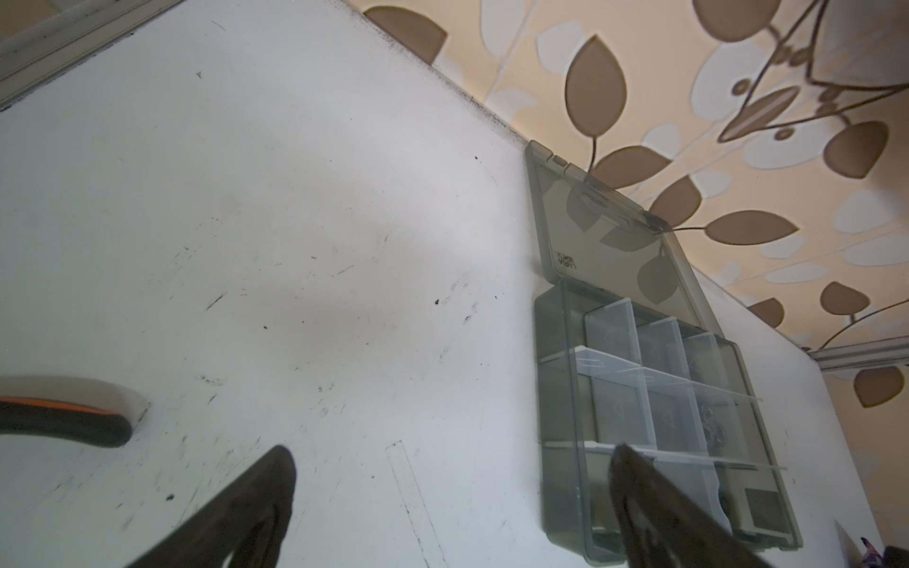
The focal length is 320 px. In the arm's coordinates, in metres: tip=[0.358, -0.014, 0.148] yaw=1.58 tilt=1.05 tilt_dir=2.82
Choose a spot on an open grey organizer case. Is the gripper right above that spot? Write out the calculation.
Open grey organizer case: pixel (560, 344)
Where the gripper would land: (347, 465)
Gap right in the picture ≈ 0.155 m
Gap up in the picture ≈ 0.084 m
Picture right, in the arm's axes = (cos(yaw), sin(yaw)) = (cos(1.58), sin(1.58)) = (-0.009, 1.000)
Picture up, in the arm's axes = (-sin(yaw), cos(yaw)) = (-1.000, -0.009)
Move = gap right · picture right + gap up · picture up = 0.155 · (-0.009, 1.000) + 0.084 · (-1.000, -0.009) = (-0.085, 0.154) m
Target = tip + move = (0.358, -0.014) + (-0.085, 0.154) = (0.273, 0.140) m
Distance to move = √((-0.085)² + 0.154²) = 0.176 m
Lined up (within 0.02 m)? 0.176 ≥ 0.02, so no
